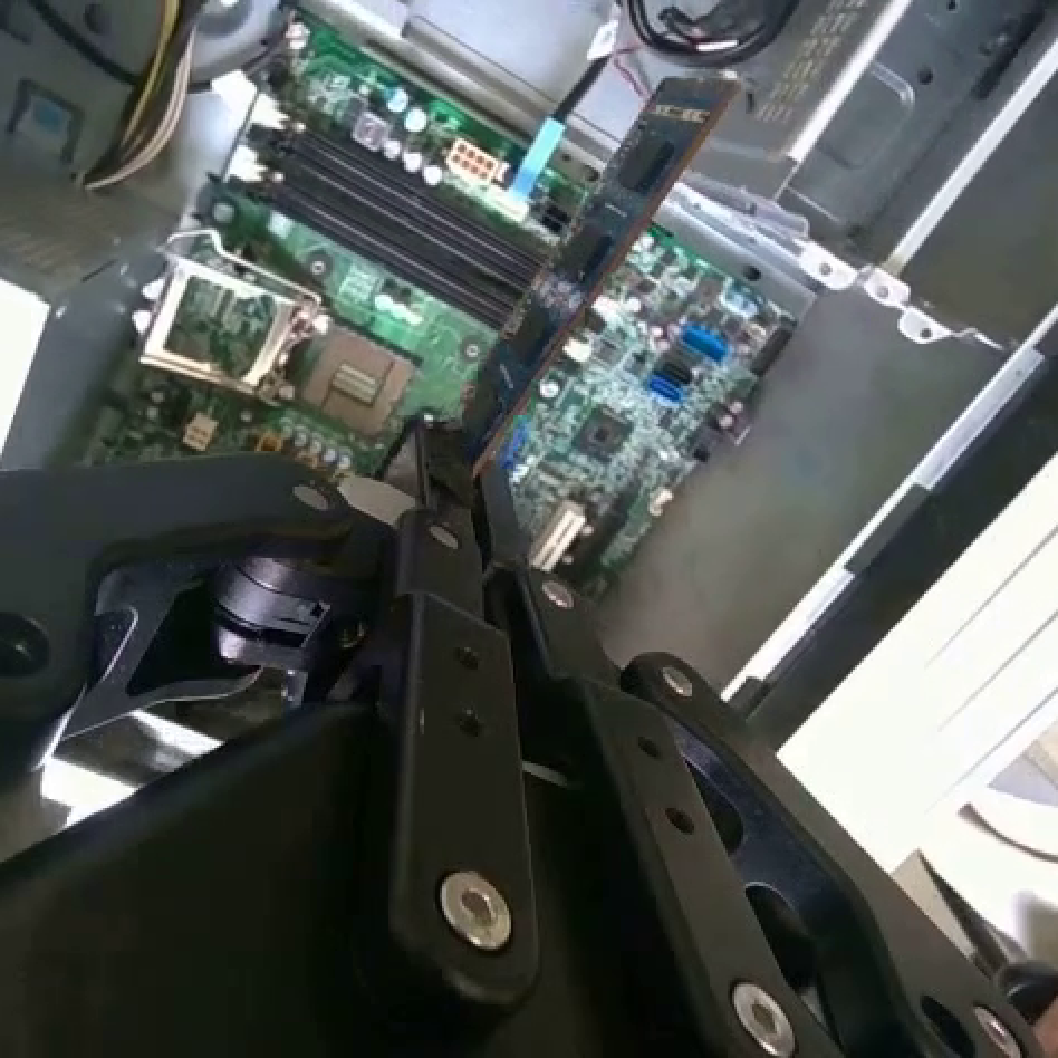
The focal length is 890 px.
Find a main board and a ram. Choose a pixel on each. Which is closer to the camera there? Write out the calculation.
Main board: at (358, 369), depth ≈ 38.8 cm
Ram: at (614, 222), depth ≈ 14.4 cm
Depths: 14.4 < 38.8
Closer to the camera: ram
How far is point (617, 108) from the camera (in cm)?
35.7
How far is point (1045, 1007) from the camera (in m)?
0.75
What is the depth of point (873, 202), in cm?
37.1
